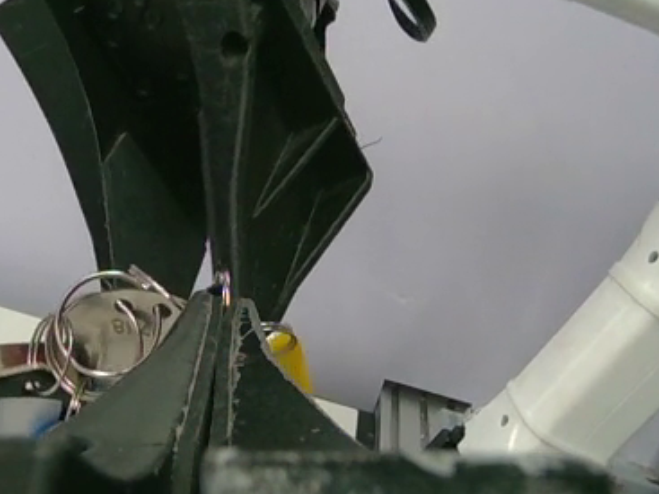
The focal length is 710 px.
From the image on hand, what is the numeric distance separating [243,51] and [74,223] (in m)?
0.608

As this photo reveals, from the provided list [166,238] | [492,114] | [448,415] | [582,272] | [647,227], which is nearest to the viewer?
[166,238]

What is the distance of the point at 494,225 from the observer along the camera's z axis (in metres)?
0.698

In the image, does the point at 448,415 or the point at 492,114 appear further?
the point at 448,415

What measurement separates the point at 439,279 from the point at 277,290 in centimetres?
54.7

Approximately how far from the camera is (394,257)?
0.718 meters

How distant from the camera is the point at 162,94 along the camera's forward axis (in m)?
0.221

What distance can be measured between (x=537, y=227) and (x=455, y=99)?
146 millimetres

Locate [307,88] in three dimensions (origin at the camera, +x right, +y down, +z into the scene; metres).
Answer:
(-0.007, -0.047, 0.211)

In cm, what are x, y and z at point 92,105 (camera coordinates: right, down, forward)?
(-7.0, -4.2, 20.1)

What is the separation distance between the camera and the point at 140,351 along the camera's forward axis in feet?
0.505

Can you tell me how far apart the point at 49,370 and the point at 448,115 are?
0.556 meters

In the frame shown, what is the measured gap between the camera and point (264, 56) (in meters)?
0.205

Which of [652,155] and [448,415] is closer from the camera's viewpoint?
[652,155]

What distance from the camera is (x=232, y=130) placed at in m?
0.182

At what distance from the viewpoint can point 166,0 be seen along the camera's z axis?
0.661 ft

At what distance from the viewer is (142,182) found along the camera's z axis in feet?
0.689

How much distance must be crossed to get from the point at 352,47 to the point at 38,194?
1.200 feet

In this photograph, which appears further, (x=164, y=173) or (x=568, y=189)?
(x=568, y=189)

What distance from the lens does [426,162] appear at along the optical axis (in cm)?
68.1

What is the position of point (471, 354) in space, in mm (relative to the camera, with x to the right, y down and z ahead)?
(144, 110, 750)

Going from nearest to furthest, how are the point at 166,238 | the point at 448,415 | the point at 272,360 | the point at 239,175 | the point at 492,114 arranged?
the point at 272,360 < the point at 239,175 < the point at 166,238 < the point at 492,114 < the point at 448,415

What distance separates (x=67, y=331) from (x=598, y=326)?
0.308 meters
